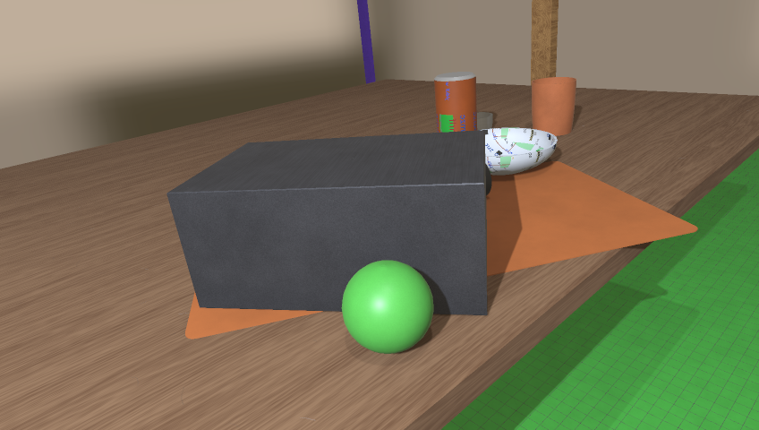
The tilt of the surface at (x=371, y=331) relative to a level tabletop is 89°.
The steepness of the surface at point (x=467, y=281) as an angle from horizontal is 90°.
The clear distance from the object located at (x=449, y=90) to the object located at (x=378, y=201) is 30 centimeters.
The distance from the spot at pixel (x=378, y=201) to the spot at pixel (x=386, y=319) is 9 centimeters.
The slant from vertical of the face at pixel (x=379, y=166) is 90°.
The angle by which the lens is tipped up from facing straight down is 67°.
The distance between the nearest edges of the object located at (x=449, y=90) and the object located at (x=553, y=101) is 11 centimeters.
